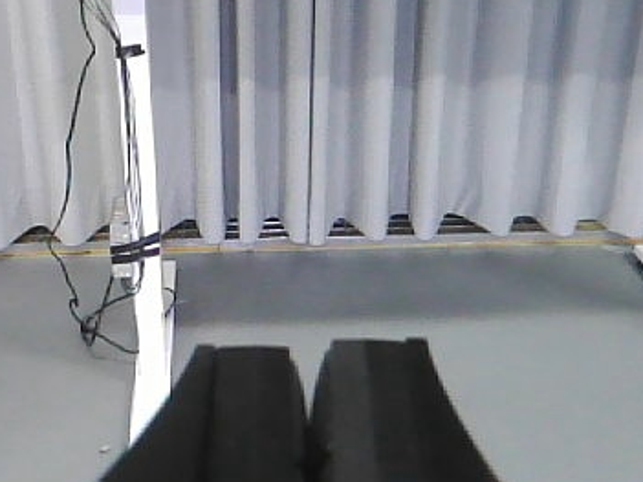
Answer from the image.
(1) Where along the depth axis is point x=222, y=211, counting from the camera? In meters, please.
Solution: Around 1.90 m.
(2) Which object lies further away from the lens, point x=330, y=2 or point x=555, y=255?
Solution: Point x=555, y=255, I'd say.
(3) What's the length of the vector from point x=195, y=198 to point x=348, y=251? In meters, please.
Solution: Roughly 0.35 m in a straight line.
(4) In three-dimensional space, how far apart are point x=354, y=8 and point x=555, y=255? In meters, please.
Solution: About 0.70 m.
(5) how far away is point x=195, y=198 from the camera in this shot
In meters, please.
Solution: 1.91 m from the camera.
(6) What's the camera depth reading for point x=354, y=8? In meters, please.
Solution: About 1.73 m from the camera.
